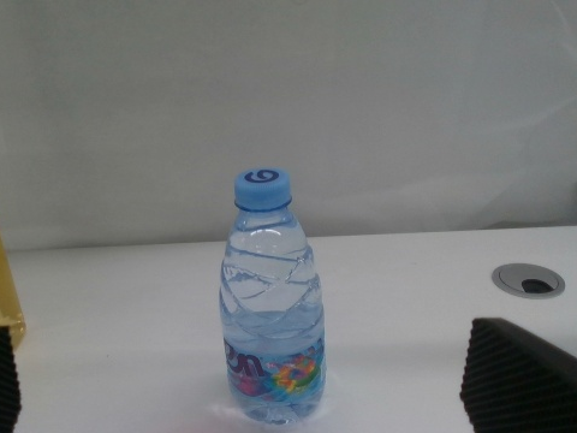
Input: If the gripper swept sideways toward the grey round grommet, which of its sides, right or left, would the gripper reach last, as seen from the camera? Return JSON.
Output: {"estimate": "right"}
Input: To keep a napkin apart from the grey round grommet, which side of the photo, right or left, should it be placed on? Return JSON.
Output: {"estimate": "left"}
